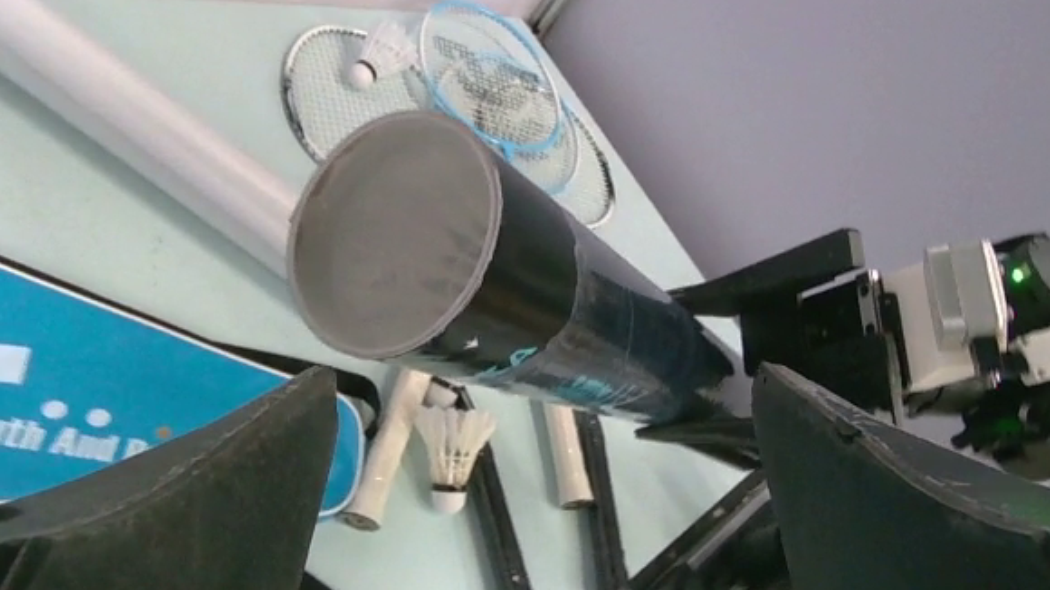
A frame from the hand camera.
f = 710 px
(1) Suppose the white shuttlecock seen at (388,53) is to be moved into the white tube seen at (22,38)'s column of the photo. Is the needed shift toward the left?
Solution: yes
(2) If a sensor reports each object's distance from the lens in meters, which reading would be higher, the white tube or the white shuttlecock?
Solution: the white shuttlecock
(3) An arrow drawn on the photo from the white tube to the white shuttlecock points which way horizontally, right or left?
Solution: right
(4) If the white tube gets picked up only if it is not closer to the camera than the white shuttlecock, does the white tube get picked up?
Solution: no
